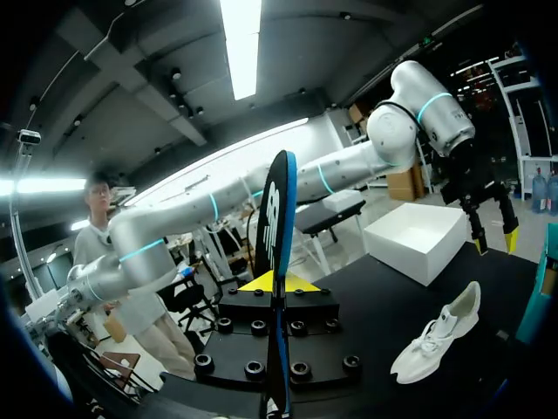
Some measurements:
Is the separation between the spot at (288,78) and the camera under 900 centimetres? Yes
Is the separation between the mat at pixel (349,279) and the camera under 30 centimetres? No
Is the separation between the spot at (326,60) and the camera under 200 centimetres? No
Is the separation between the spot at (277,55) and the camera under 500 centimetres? Yes
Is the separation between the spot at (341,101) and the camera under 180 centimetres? No
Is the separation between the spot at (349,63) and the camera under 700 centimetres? Yes
